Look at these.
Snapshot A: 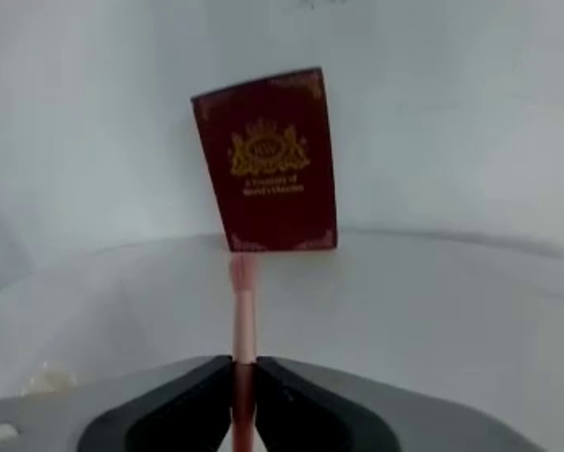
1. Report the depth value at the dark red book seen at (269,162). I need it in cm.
27.6 centimetres
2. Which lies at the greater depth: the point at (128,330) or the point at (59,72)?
the point at (59,72)
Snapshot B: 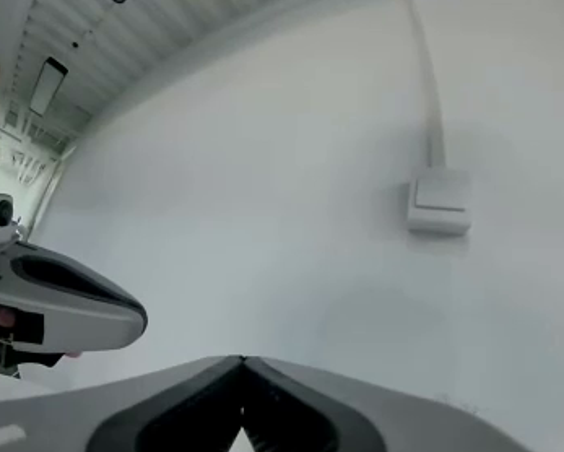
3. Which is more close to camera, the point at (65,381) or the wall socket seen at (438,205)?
the wall socket seen at (438,205)
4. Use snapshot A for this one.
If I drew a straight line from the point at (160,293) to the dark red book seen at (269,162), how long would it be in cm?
21.5 centimetres
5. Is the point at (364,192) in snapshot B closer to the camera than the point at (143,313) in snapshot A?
no
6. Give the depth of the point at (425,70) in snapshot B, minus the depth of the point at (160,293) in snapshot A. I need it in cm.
18.3 centimetres
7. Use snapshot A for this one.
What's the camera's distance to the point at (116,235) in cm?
43.7 centimetres
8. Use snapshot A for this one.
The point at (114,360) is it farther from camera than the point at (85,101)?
no
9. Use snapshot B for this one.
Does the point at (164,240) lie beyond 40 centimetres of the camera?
yes
